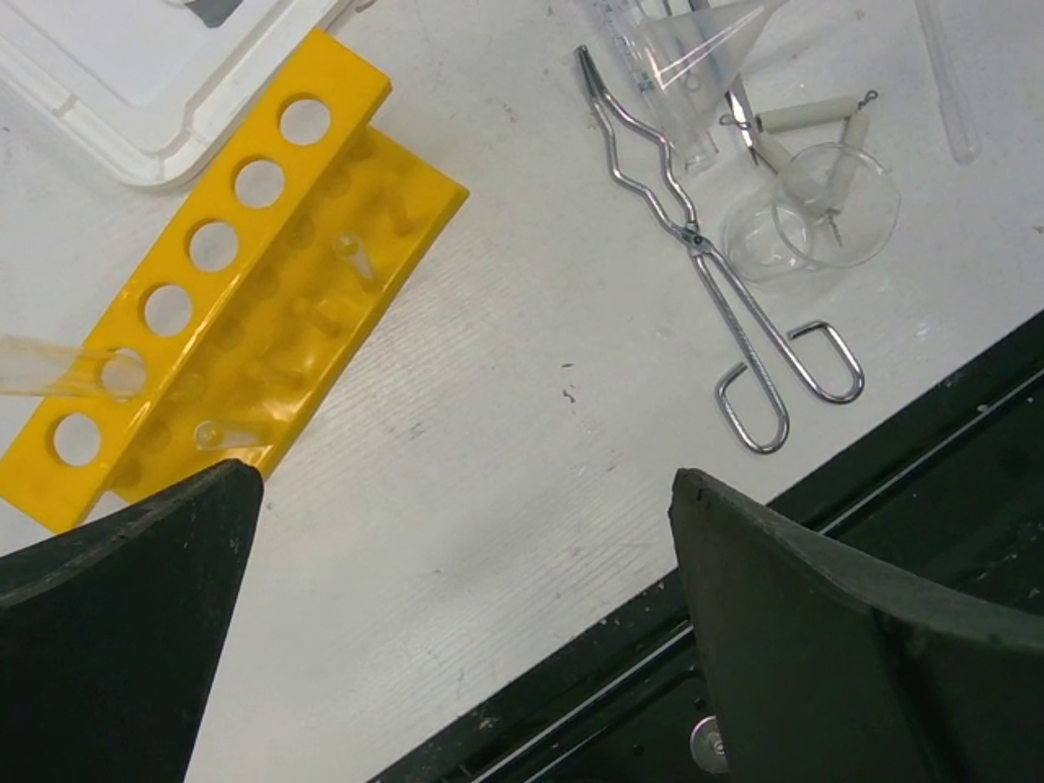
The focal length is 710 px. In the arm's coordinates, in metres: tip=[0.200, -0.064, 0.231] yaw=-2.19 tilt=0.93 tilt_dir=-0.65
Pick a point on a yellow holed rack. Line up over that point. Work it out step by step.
Yellow holed rack: pixel (238, 278)
Where the gripper would land: (459, 452)
Error right in the image ≈ -0.090 m
Error up in the image ≈ 0.072 m
Image right, in the arm's axes = (cos(yaw), sin(yaw)) = (cos(-2.19), sin(-2.19)) = (-0.580, -0.814)
Image up, in the arm's axes = (-sin(yaw), cos(yaw)) = (0.814, -0.580)
Move = error right × image right + error up × image up = -0.090 × (-0.580, -0.814) + 0.072 × (0.814, -0.580) = (0.111, 0.032) m
Goal = tip + move = (0.200, -0.064) + (0.111, 0.032) = (0.311, -0.032) m
Distance to move = √(0.111² + 0.032²) = 0.116 m
Lined up before moving (within 0.02 m)? 0.116 ≥ 0.02, so no
